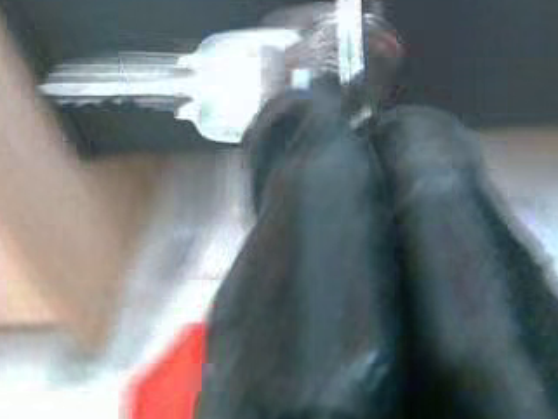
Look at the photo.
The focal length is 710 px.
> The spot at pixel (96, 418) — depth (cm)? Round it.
Roughly 98 centimetres from the viewpoint.
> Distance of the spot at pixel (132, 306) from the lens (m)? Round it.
Its depth is about 1.09 metres.
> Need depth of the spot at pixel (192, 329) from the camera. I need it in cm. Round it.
Its depth is about 48 centimetres.
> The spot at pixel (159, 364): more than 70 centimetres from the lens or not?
no
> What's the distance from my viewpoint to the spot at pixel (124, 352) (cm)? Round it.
I'd estimate 104 centimetres.
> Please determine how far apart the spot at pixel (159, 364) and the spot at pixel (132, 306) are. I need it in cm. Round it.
I'd say 64 centimetres.
